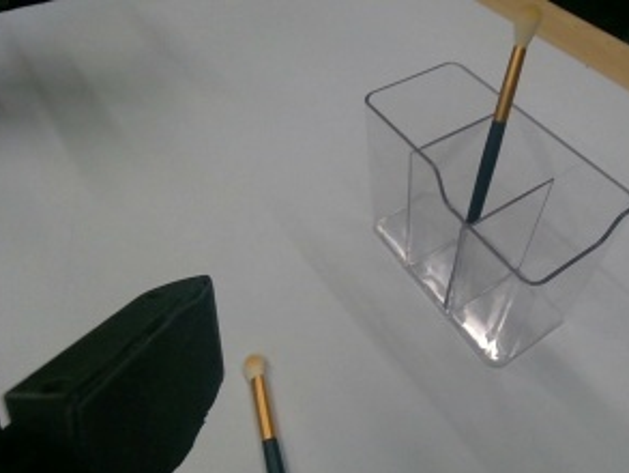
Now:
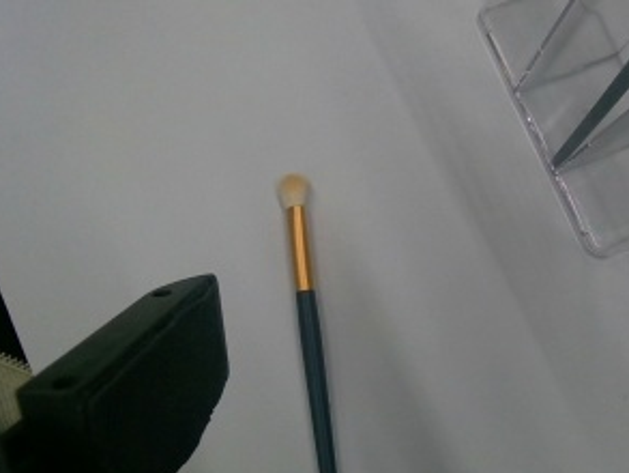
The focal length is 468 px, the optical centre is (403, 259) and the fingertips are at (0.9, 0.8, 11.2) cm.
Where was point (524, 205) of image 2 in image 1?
[433, 342]
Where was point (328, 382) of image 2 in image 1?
out of view
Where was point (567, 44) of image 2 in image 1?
[428, 229]
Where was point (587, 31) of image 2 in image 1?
[436, 215]
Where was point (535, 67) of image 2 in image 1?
[412, 248]
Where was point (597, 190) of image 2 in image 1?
[484, 319]
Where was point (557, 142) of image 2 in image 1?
[443, 294]
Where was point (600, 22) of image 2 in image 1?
[440, 208]
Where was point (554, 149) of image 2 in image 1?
[443, 297]
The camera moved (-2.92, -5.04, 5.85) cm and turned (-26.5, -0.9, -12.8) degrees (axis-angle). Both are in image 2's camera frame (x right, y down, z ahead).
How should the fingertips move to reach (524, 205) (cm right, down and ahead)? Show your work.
Same point in image 1: (433, 342)
Lens distortion: small
Corrected for the turn = (433, 342) rotated by (26.5, 0.9, 12.8) degrees = (447, 128)
Shift in x = 447 - 524 = -77 px
Pixels from centre = 447 - 403 = 44 px
Depth = (focal length × move right - pixels from centre × move ahead) / shift = (468 × (-2.92) - 44 × 5.85) / (-77) = (-1366.56 - 257.4) / (-77) = -1623.96 / (-77) = 21.1 cm
Right of the camera = (x - centre x) × depth / focal length = (524 - 403) × 21.1 / 468 = 5.5 cm
Down from the camera = (y - centre y) × depth / focal length = (205 - 259) × 21.1 / 468 = -2.4 cm
Offset = (right, down, depth) - fingertips = (5.5, -2.4, 21.1) - (0.9, 0.8, 11.2) = (4.6, -3.2, 9.9) cm
If I closed now, would that point be between the fingertips? no
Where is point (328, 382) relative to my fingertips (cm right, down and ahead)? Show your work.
Same point in image 1: out of view, so can't triangulate
Estimated depth ≈ 18.5 cm
Right of the camera = (x - centre x) × depth / focal length = (328 - 403) × 18.5 / 468 = -3.0 cm
Down from the camera = (y - centre y) × depth / focal length = (382 - 259) × 18.5 / 468 = 4.9 cm
Offset = (right, down, depth) - fingertips = (-3.0, 4.9, 18.5) - (0.9, 0.8, 11.2) = (-3.9, 4.1, 7.3) cm
If I closed now, would that point be between the fingertips? no
